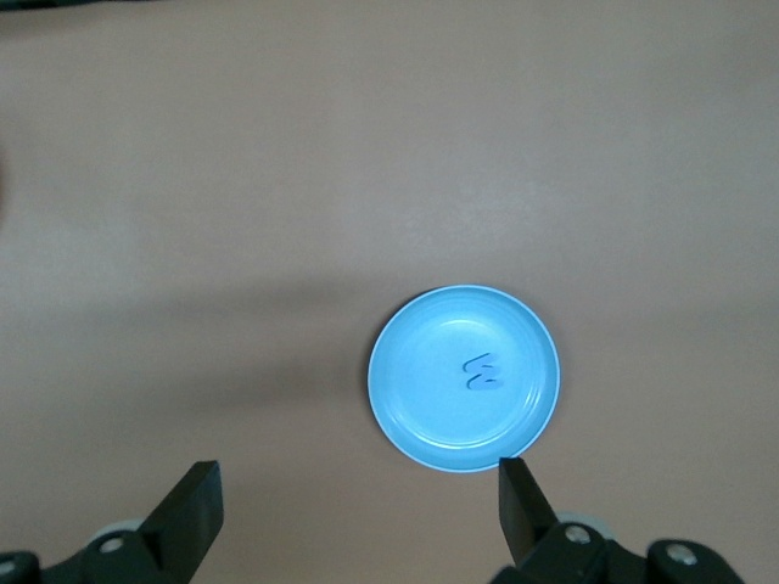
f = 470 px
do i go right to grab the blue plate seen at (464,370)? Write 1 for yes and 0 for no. 1
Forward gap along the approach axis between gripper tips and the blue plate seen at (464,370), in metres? 0.330 metres.
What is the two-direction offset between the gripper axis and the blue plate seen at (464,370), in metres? Right 0.091 metres, down 0.060 metres.
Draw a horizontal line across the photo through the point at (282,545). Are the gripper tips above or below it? Above.
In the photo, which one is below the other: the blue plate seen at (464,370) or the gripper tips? The gripper tips.
